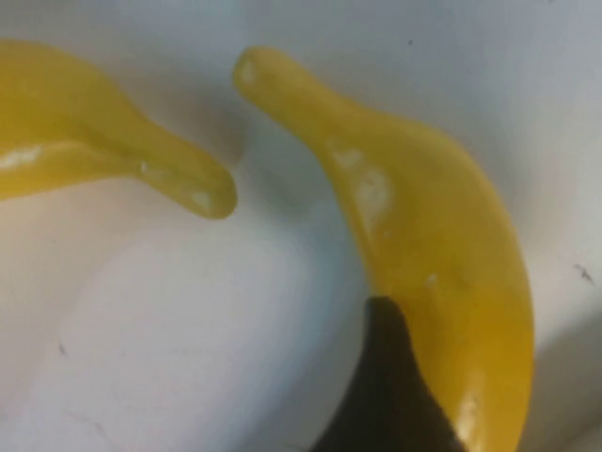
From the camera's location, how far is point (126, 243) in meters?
0.165

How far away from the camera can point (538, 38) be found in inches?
5.99

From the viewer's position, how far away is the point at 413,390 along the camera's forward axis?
0.263ft

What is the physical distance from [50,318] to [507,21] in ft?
0.500

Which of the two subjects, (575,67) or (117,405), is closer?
(575,67)

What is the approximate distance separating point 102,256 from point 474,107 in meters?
0.112

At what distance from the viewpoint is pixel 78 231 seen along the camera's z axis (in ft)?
0.539

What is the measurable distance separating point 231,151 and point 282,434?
0.086m

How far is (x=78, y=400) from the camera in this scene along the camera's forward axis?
0.572 ft

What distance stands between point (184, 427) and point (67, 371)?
3.9 centimetres

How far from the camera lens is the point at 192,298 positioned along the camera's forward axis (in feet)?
0.550

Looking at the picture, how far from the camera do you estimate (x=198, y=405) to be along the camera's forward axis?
0.567ft

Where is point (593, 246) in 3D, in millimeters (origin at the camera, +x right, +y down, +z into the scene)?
(82, 2, 160)

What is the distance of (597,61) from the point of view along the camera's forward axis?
0.505ft

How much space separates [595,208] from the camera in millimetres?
159

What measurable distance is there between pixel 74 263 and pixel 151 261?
0.072 ft

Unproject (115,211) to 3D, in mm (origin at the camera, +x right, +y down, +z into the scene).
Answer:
(-52, -8, 163)

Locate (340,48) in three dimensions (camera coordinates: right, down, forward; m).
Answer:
(0.011, -0.051, 0.154)
